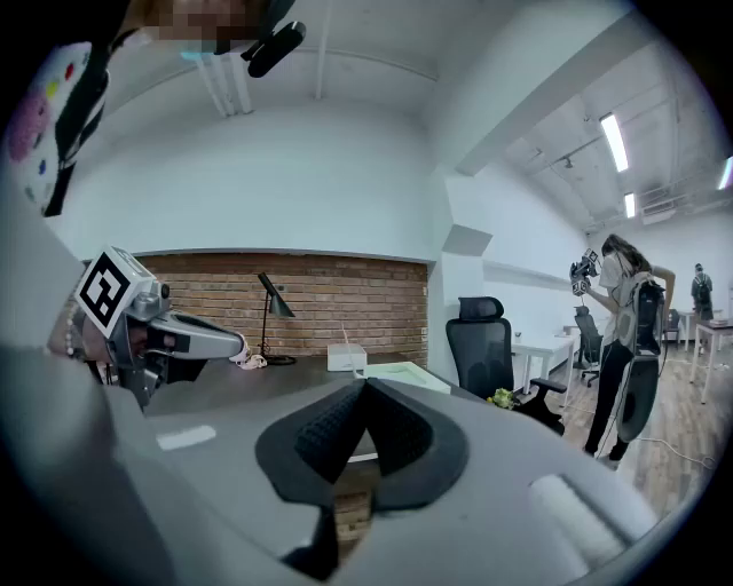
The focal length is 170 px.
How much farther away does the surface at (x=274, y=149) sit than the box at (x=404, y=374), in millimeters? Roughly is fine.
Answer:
260 mm
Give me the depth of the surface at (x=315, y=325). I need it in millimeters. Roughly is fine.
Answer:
1122 mm
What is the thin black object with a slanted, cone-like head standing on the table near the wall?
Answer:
A desk lamp
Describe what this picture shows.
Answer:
A wide fisheye view from a gripper shows a dark table with a lamp and a small white box by a brick wall, another gripper device on the left, and an office on the right with chairs, white tables and people.
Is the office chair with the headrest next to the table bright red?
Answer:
No, it's black.
